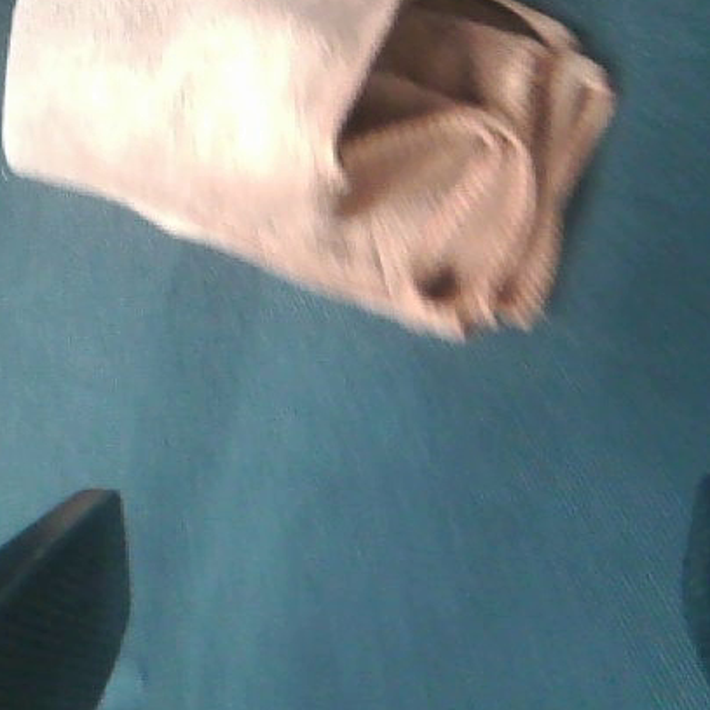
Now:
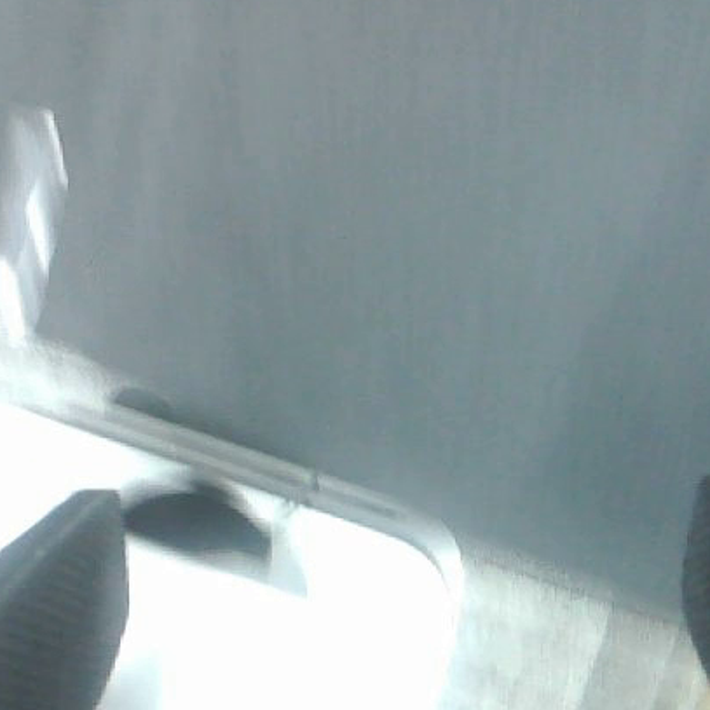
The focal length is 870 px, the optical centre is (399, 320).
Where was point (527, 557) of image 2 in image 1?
out of view
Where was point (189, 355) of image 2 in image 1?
out of view
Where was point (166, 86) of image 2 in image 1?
[250, 644]
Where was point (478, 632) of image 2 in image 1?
out of view
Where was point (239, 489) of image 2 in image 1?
out of view
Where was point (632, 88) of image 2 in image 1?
out of view
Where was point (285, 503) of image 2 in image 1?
out of view
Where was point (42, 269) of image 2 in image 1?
out of view
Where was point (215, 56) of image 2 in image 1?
[300, 624]
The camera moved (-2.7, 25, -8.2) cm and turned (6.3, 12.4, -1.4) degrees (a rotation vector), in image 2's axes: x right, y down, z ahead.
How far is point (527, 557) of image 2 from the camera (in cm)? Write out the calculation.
Match in image 1: out of view, so can't triangulate
Estimated depth ≈ 33.7 cm
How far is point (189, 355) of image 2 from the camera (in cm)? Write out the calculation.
Match in image 1: out of view, so can't triangulate
Estimated depth ≈ 36.5 cm
